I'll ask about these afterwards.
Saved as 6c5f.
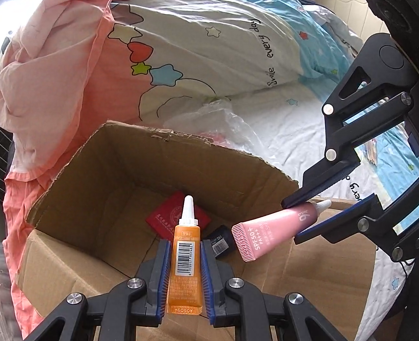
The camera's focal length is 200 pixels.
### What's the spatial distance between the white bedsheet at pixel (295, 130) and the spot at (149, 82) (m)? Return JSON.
{"answer_m": 0.334}

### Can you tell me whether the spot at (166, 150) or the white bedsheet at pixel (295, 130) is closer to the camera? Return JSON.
{"answer": "spot at (166, 150)"}

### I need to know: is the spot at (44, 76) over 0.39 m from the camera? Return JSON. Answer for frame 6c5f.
{"answer": false}

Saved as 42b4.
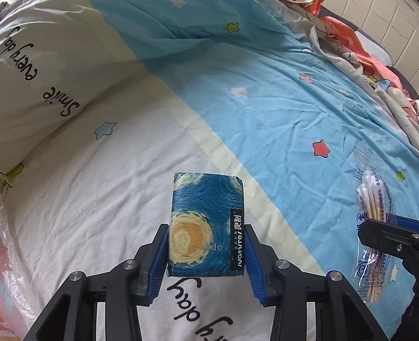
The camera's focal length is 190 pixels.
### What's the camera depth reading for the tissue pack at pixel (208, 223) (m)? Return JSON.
{"answer_m": 0.101}

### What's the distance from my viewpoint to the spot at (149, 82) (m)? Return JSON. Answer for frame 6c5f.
{"answer_m": 0.352}

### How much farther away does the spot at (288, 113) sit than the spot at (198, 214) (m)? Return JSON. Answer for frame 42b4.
{"answer_m": 0.145}

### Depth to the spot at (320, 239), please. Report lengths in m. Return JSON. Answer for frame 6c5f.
{"answer_m": 0.135}

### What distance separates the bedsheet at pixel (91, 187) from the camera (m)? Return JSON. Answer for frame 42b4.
{"answer_m": 0.187}

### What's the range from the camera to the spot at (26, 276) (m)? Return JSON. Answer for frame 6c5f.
{"answer_m": 0.118}

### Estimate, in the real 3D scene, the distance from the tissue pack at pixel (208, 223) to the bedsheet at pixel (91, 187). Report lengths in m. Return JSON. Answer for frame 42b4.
{"answer_m": 0.162}

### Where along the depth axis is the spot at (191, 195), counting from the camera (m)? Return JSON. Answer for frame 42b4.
{"answer_m": 0.107}

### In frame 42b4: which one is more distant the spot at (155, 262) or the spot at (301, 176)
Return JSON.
{"answer": "spot at (301, 176)"}

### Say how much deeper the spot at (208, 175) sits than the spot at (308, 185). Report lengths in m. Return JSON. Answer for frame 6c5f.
{"answer_m": 0.132}

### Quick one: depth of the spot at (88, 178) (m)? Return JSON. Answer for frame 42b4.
{"answer_m": 0.191}

